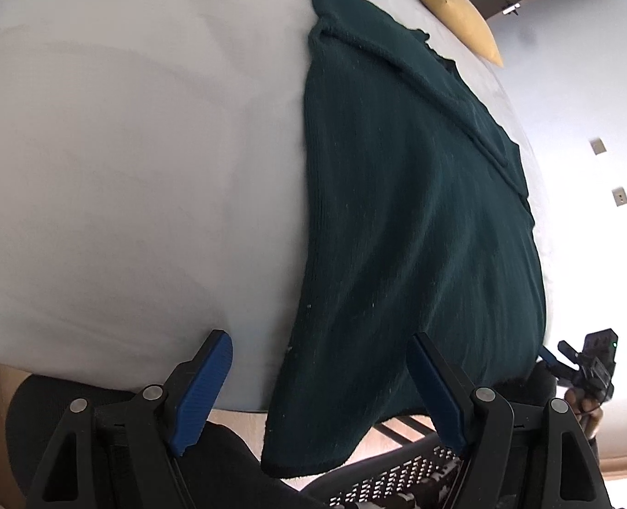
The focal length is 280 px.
Estimate the distance from the camera to the spot at (170,351).
Answer:
around 11 cm
What distance separates the spot at (475,56) from the camera?
Answer:
around 71 cm
Can you see the dark green knit garment? Reply YES or NO.
Answer:
YES
